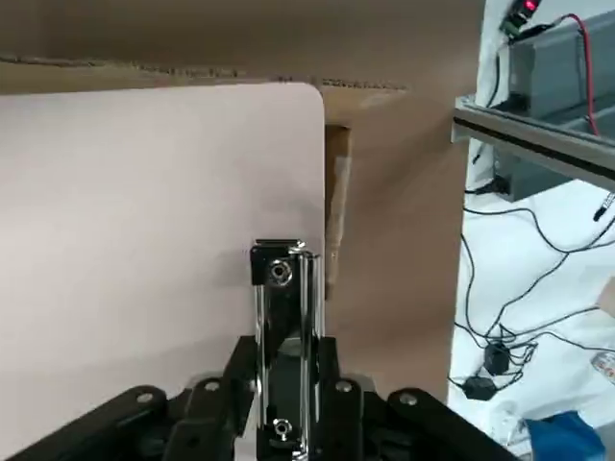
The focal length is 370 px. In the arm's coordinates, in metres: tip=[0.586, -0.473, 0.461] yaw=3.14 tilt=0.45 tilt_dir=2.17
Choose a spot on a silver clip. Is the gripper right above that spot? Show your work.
Silver clip: at (281, 331)
Going straight down, the gripper lands at: (289, 356)
Offset right in the picture ≈ -0.003 m
Offset up in the picture ≈ 0.017 m
Picture right, in the arm's axes = (cos(yaw), sin(yaw)) = (cos(3.14), sin(3.14)) = (-1.000, 0.002)
Picture up, in the arm's axes = (-sin(yaw), cos(yaw)) = (-0.002, -1.000)
Move = offset right · picture right + offset up · picture up = -0.003 · (-1.000, 0.002) + 0.017 · (-0.002, -1.000) = (0.003, -0.017) m
New position = tip + move = (0.586, -0.473) + (0.003, -0.017) = (0.589, -0.490) m
Length of the move = √(0.003² + (-0.017)²) = 0.017 m
Lined up (within 0.02 m)? 0.017 < 0.02, so yes
